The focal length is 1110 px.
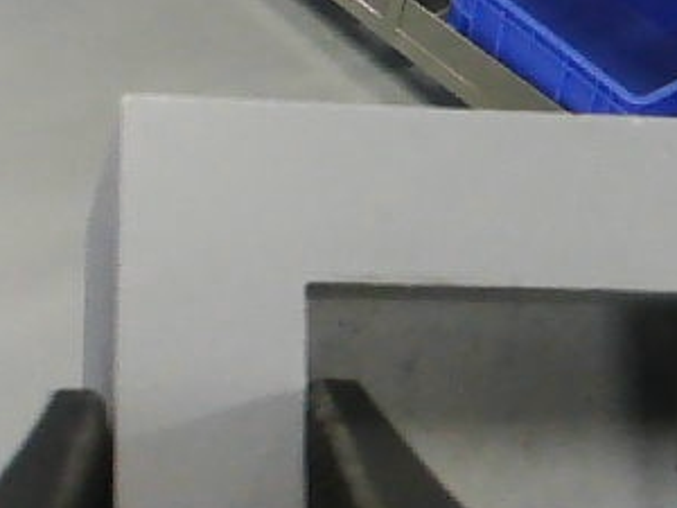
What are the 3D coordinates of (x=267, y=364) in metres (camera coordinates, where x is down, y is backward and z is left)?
(0.012, -0.125, 0.008)

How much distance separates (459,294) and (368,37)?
6.512ft

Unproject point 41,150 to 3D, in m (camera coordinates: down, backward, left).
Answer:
(-0.160, -1.691, 0.460)

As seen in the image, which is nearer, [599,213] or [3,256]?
[599,213]

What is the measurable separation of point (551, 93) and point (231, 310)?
5.412ft

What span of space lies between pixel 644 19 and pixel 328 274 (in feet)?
6.12

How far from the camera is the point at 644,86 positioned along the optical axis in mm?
1753

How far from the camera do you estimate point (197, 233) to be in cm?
12.5

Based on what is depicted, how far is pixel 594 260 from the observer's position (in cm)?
13.6

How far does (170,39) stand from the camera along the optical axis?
1.96m

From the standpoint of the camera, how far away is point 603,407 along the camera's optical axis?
14.8 centimetres

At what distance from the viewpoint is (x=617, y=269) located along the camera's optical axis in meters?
0.14

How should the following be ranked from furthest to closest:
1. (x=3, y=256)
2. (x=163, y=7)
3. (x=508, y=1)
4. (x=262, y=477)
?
(x=163, y=7), (x=508, y=1), (x=3, y=256), (x=262, y=477)

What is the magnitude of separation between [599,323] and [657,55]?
1772 mm

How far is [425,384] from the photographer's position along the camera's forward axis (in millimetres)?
145

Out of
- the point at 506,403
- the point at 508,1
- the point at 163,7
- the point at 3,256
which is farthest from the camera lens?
the point at 163,7

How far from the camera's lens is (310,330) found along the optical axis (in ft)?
0.46

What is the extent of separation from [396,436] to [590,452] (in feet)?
0.15

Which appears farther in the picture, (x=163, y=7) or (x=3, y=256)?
(x=163, y=7)

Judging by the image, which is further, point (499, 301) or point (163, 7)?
point (163, 7)

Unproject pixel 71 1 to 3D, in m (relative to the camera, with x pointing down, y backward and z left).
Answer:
(-0.466, -1.997, 0.491)

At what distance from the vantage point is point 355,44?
6.759 feet

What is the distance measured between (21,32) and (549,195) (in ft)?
6.22
